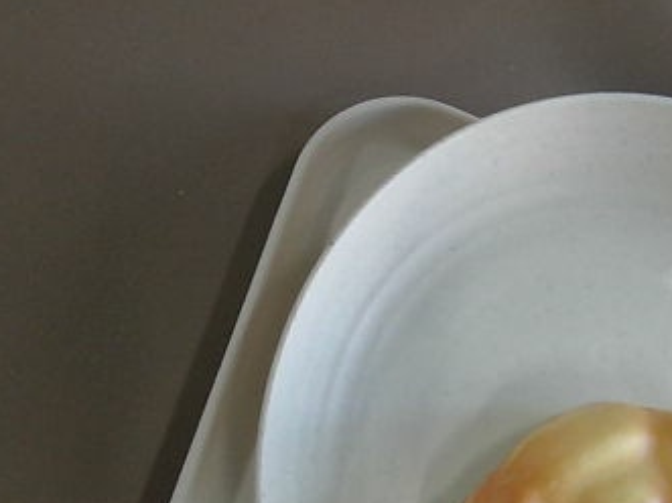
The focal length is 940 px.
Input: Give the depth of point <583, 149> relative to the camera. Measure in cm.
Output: Approximately 26.1 centimeters
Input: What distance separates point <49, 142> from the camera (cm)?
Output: Approximately 25.2 centimeters
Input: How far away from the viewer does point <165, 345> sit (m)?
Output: Approximately 0.244 meters
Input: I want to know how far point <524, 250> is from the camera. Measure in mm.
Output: Approximately 267 millimeters
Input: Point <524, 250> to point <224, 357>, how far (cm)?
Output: Approximately 9.0 centimeters
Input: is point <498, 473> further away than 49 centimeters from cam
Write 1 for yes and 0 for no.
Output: 0
